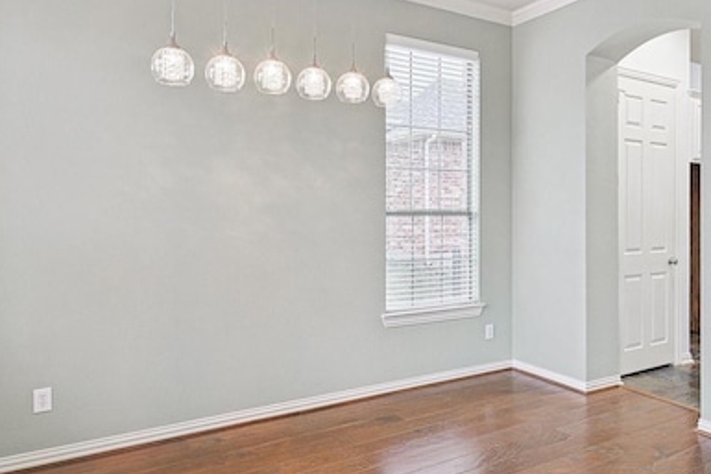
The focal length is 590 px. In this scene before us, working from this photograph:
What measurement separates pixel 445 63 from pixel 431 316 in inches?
77.2

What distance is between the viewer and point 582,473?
3014mm

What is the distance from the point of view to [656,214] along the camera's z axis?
4816 mm

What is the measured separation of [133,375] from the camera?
11.5 ft

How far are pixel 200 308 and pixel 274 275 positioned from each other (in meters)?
0.50

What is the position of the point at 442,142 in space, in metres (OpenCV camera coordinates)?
(0.68, -0.74, 4.54)

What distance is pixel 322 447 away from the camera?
346cm

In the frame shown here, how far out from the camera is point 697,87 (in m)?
5.48

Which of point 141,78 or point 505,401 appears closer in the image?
point 141,78

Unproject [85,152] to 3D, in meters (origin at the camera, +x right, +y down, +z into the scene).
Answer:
(-1.45, -0.46, 3.32)

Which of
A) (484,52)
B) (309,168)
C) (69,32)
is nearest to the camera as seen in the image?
(69,32)

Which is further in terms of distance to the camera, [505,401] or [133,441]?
[505,401]

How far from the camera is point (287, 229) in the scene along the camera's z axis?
391cm

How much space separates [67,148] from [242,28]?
1.25 metres

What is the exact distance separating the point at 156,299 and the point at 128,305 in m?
0.15

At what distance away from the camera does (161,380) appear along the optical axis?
357 centimetres

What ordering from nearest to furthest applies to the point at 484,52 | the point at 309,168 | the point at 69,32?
the point at 69,32
the point at 309,168
the point at 484,52

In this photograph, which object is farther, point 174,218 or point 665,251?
point 665,251

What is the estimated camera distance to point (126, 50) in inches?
134

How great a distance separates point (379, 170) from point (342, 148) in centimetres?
33

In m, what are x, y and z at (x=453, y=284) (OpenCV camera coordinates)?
(0.78, 0.38, 4.66)

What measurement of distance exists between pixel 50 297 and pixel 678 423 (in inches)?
148

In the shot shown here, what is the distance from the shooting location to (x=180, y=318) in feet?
11.8
